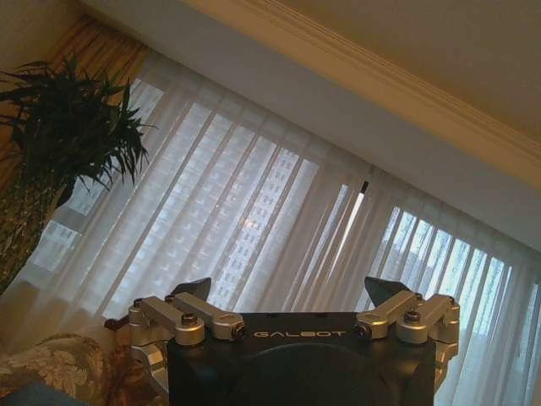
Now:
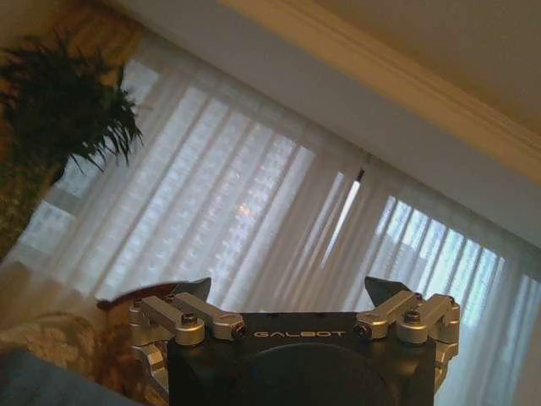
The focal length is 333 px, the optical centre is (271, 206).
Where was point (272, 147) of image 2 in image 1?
[277, 160]
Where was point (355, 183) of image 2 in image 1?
[360, 194]
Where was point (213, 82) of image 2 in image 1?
[216, 98]
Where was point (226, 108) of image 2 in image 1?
[230, 123]
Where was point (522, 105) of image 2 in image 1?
[525, 115]
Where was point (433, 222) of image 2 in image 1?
[438, 231]
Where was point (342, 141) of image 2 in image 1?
[345, 153]
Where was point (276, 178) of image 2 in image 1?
[281, 190]
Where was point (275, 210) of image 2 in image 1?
[280, 223]
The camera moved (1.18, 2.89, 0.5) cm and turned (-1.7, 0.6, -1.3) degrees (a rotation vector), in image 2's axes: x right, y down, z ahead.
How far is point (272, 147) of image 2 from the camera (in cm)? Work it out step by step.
Match in image 1: (277, 160)
Lens distortion: small
With the camera's turn undone = (277, 160) rotated by (1.7, -0.6, 1.3) degrees = (275, 150)
Parallax in x = 275 − 272 = 3 px, too small to triangulate
Estimated depth ≈ 250.1 cm
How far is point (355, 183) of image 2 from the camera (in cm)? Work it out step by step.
Match in image 1: (360, 194)
Lens distortion: small
With the camera's turn undone = (360, 194) rotated by (1.7, -0.6, 1.3) degrees = (357, 186)
Parallax in y = 186 − 183 = 3 px, too small to triangulate
Estimated depth ≈ 259.3 cm
